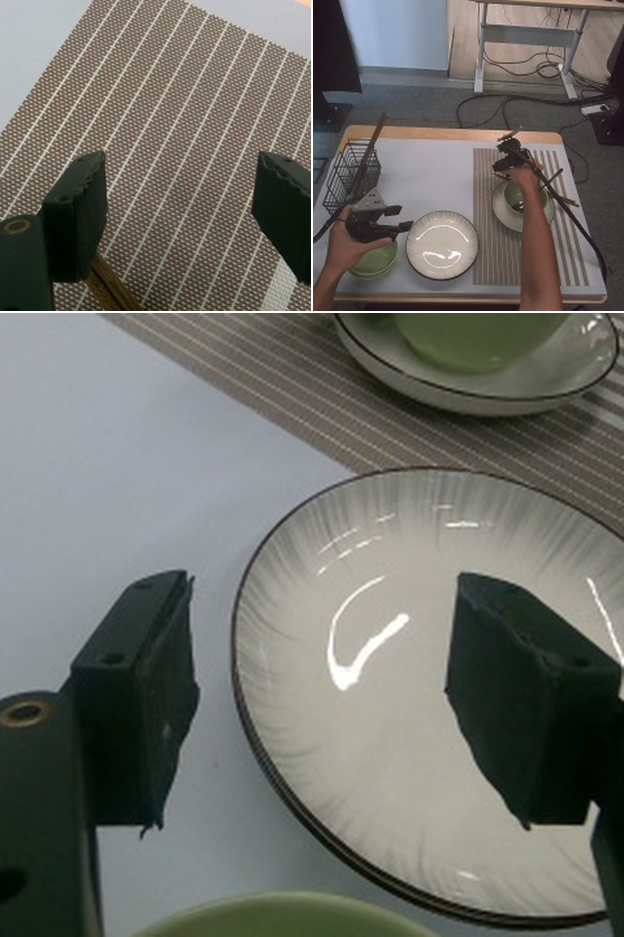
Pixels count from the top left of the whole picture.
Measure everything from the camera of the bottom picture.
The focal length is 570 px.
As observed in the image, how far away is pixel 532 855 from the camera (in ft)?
0.635

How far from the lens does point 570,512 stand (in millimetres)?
252

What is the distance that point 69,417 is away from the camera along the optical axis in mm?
306

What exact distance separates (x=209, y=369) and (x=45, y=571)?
172 millimetres

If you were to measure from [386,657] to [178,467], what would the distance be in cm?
15.2

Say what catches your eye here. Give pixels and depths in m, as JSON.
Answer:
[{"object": "white plate", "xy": [411, 743], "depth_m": 0.215}]

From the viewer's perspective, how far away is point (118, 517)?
27.2 centimetres

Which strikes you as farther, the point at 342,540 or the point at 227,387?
the point at 227,387

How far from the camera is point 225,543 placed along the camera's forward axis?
270mm

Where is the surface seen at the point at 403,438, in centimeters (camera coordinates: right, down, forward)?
(5.2, -10.6, 32.5)

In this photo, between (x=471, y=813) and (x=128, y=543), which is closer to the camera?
(x=471, y=813)

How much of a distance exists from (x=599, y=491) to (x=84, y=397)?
11.63 inches

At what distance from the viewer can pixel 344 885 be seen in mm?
194

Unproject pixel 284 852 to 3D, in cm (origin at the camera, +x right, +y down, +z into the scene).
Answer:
(-1.0, 8.0, 19.7)

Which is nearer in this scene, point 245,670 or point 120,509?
point 245,670

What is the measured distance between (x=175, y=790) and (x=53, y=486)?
0.170 metres

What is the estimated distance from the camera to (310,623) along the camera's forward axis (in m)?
0.231

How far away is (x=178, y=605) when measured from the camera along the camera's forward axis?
0.097 metres
